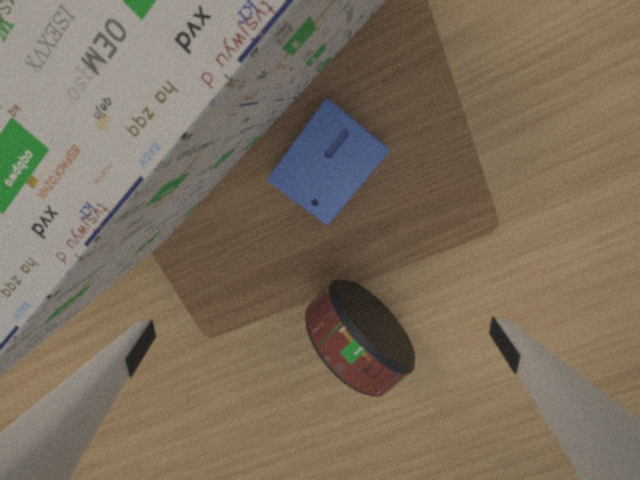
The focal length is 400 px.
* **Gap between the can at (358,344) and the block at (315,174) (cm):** 4.2 centimeters
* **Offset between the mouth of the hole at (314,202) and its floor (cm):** 0.7 centimeters
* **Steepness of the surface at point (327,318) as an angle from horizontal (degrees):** 57 degrees
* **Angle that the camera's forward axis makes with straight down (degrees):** 21 degrees
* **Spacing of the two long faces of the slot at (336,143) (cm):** 0.6 centimeters
